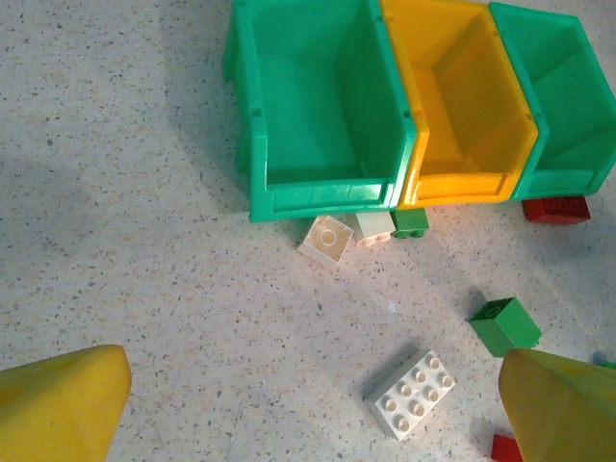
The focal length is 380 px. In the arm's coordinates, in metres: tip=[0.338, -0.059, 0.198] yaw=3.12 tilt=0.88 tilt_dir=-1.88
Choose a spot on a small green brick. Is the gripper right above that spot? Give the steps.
Small green brick: at (411, 221)
Going straight down, the gripper lands at: (229, 368)
Offset right in the picture ≈ 0.144 m
Offset up in the picture ≈ 0.121 m
Picture right, in the arm's axes = (cos(yaw), sin(yaw)) = (cos(3.12), sin(3.12)) = (-1.000, 0.022)
Picture up, in the arm's axes = (-sin(yaw), cos(yaw)) = (-0.022, -1.000)
Move = offset right · picture right + offset up · picture up = 0.144 · (-1.000, 0.022) + 0.121 · (-0.022, -1.000) = (-0.147, -0.118) m
Goal = tip + move = (0.338, -0.059) + (-0.147, -0.118) = (0.191, -0.177) m
Distance to move = √((-0.147)² + (-0.118)²) = 0.189 m
Lined up (within 0.02 m)? 0.189 ≥ 0.02, so no
